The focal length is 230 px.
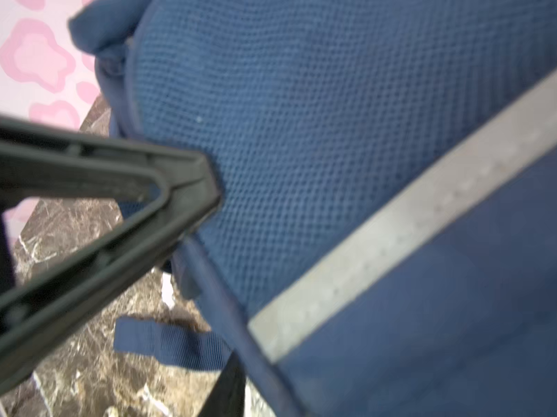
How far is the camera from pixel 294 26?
0.075m

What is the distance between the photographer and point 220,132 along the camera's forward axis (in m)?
0.075

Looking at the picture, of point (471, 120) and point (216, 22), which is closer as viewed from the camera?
point (471, 120)

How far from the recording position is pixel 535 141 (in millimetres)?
48

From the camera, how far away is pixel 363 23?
70 mm

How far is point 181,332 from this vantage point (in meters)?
0.179

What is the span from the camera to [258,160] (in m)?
0.070

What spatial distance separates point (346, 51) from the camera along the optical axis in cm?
7.0

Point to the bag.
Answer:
(450, 325)

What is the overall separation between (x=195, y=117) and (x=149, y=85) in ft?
0.071

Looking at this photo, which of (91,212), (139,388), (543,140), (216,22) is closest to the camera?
(543,140)

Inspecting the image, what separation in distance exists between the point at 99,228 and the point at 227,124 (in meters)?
0.266

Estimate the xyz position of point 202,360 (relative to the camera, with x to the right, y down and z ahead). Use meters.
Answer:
(-0.055, 0.103, 0.168)

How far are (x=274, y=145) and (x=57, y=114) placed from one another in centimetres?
50.4

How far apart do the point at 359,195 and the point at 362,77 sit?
0.033m

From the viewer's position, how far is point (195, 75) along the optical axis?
79 mm

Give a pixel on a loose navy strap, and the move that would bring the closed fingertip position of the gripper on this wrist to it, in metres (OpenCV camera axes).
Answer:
(167,343), offset (-0.083, 0.047, 0.085)

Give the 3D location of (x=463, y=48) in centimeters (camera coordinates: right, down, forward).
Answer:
(4.5, -3.7, 5.8)

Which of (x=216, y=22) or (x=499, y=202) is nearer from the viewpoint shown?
(x=499, y=202)
